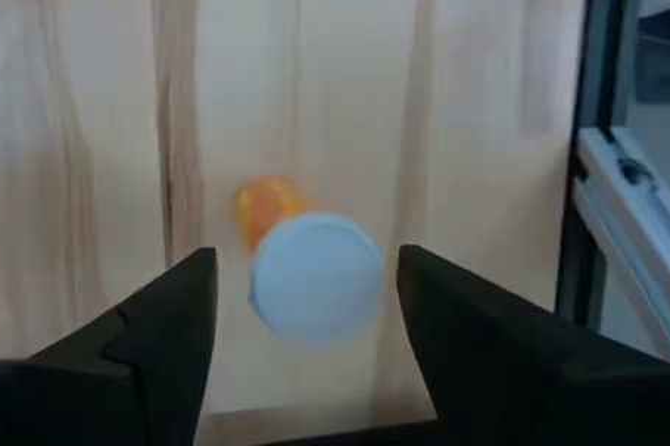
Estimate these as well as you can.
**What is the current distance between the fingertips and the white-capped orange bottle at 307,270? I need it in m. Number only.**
0.015

